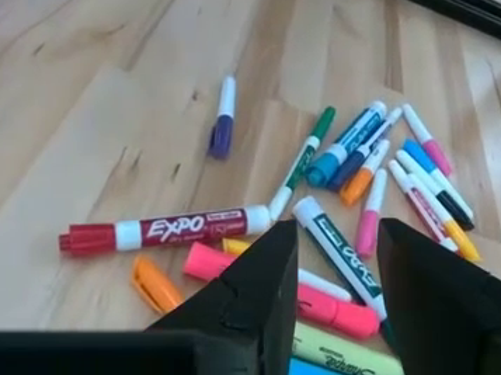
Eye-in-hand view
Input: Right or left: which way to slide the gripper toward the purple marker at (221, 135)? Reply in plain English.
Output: Left!
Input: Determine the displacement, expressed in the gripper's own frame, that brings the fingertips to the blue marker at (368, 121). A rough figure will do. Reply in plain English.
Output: The TCP reaches the blue marker at (368, 121) after a tool-frame translation of 0.05m to the right, 0.05m down and 0.29m forward.
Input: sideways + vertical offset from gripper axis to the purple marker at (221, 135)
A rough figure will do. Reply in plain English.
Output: It's 0.07m to the left and 0.04m down in the gripper's frame.
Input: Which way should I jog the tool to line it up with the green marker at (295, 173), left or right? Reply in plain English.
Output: Left, judging by the image.
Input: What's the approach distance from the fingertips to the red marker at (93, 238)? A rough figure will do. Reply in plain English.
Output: Approx. 0.12m.
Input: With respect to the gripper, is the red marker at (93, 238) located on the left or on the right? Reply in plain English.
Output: I'd say left.
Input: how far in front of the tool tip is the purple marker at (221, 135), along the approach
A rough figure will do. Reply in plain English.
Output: Approx. 0.22m.
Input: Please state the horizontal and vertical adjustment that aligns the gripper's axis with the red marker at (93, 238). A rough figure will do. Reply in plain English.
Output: Aligning the claw with the red marker at (93, 238) in the end effector's frame takes 0.12m to the left and 0.07m down.
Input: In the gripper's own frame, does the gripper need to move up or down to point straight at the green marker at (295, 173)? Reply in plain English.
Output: For pointing at the green marker at (295, 173), the required vertical shift in the gripper frame is down.
